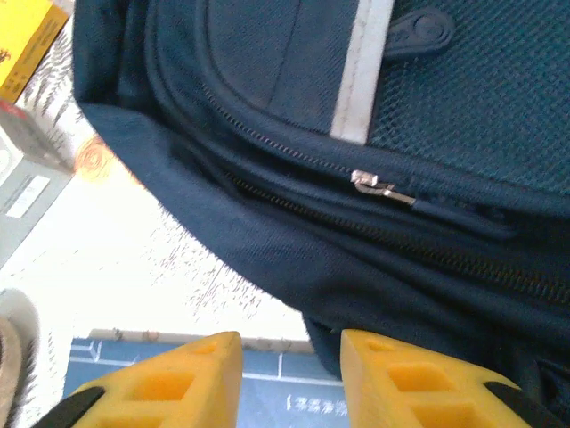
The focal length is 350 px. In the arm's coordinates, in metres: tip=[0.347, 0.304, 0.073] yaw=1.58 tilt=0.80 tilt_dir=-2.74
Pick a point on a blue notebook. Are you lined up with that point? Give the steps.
Blue notebook: at (267, 383)
Spot straight below the gripper: (313, 341)
Gap right in the picture ≈ -0.029 m
Gap up in the picture ≈ -0.018 m
Picture right, in the arm's axes = (cos(yaw), sin(yaw)) = (cos(1.58), sin(1.58)) = (-0.009, 1.000)
Picture up, in the arm's axes = (-sin(yaw), cos(yaw)) = (-1.000, -0.009)
Move = gap right × picture right + gap up × picture up = -0.029 × (-0.009, 1.000) + (-0.018) × (-1.000, -0.009) = (0.018, -0.029) m
New position = tip + move = (0.347, 0.304) + (0.018, -0.029) = (0.365, 0.275) m
Length of the move = √(0.018² + (-0.029)²) = 0.034 m
Lined up (within 0.02 m)? 0.034 ≥ 0.02, so no
